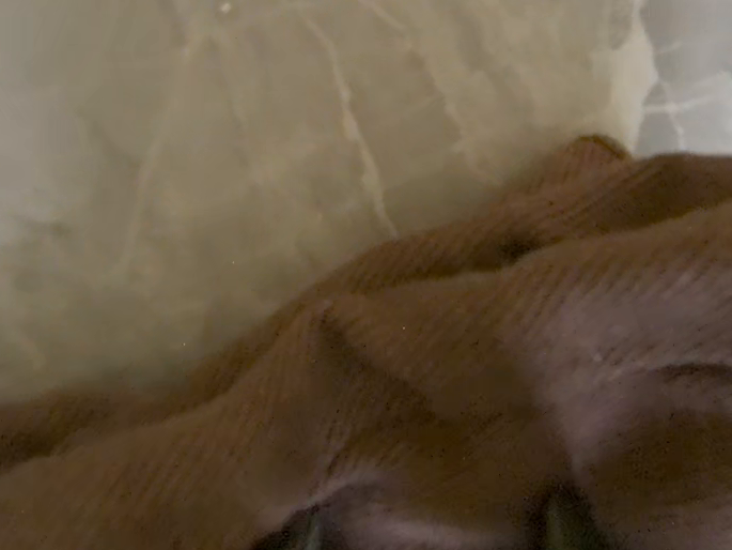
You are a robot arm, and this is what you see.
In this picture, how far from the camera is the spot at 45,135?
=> 3.4 inches
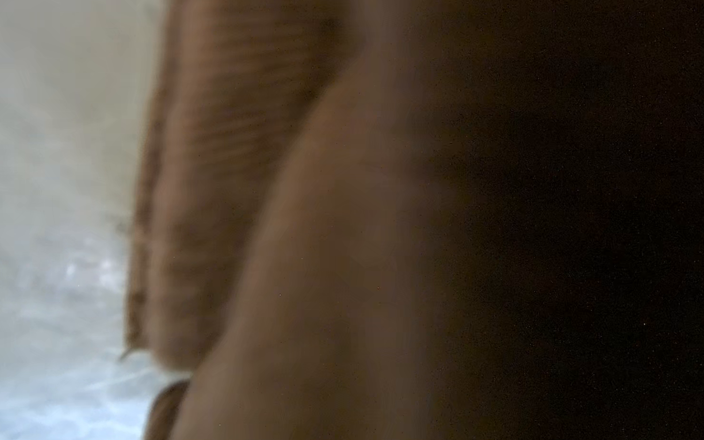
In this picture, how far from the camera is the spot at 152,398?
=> 3.2 inches
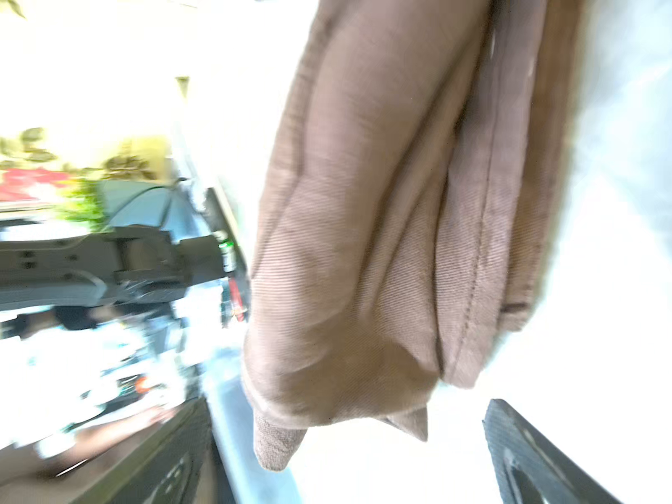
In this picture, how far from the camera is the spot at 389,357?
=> 6.0 inches
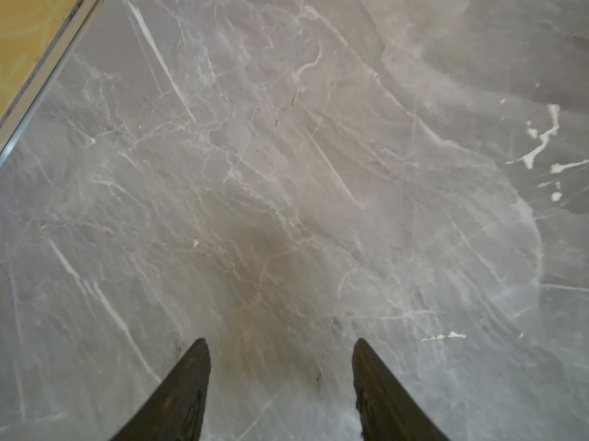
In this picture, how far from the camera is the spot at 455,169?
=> 6.7 inches
